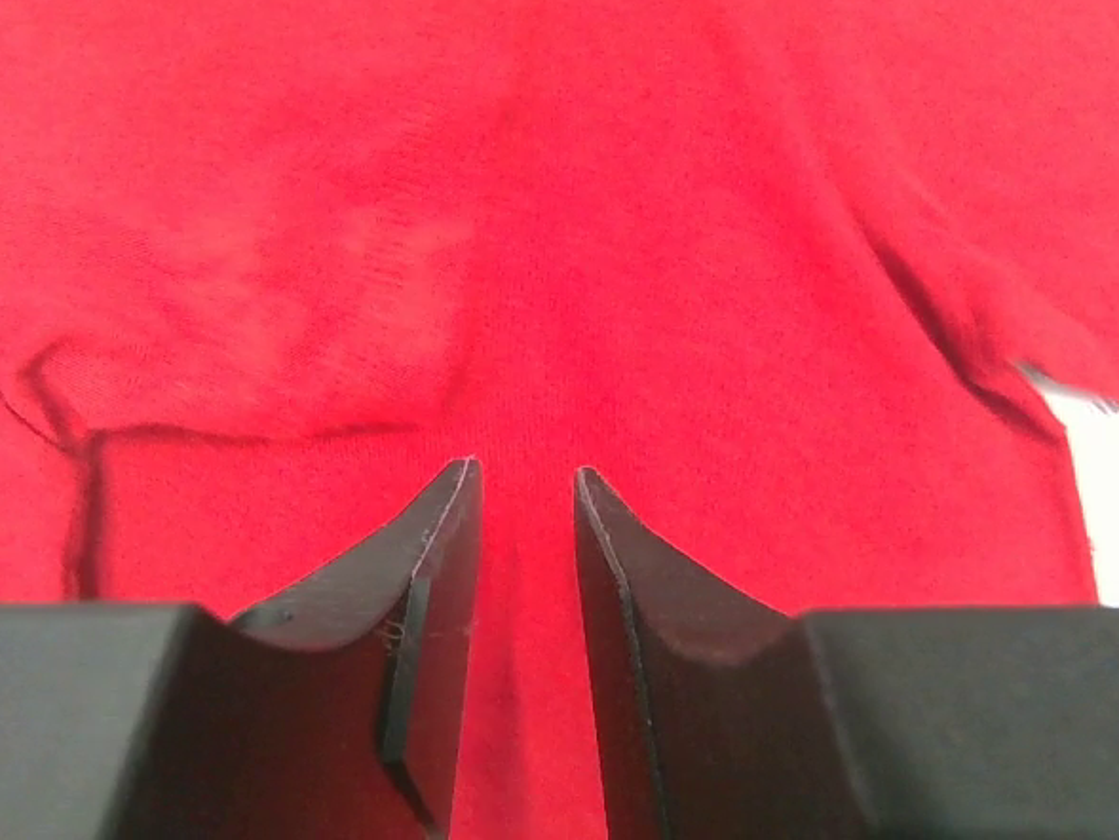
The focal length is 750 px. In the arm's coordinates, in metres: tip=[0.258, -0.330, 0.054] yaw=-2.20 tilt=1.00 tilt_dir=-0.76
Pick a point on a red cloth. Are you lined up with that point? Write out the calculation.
Red cloth: at (715, 217)
Going straight down, the gripper lands at: (493, 479)
Gap right in the picture ≈ 0.061 m
Gap up in the picture ≈ 0.071 m
Picture right, in the arm's axes = (cos(yaw), sin(yaw)) = (cos(-2.20), sin(-2.20)) = (-0.589, -0.808)
Picture up, in the arm's axes = (-sin(yaw), cos(yaw)) = (0.808, -0.589)
Move = gap right × picture right + gap up × picture up = 0.061 × (-0.589, -0.808) + 0.071 × (0.808, -0.589) = (0.021, -0.091) m
Goal = tip + move = (0.258, -0.330) + (0.021, -0.091) = (0.279, -0.421) m
Distance to move = √(0.021² + (-0.091)²) = 0.093 m
Lined up (within 0.02 m)? 0.093 ≥ 0.02, so no
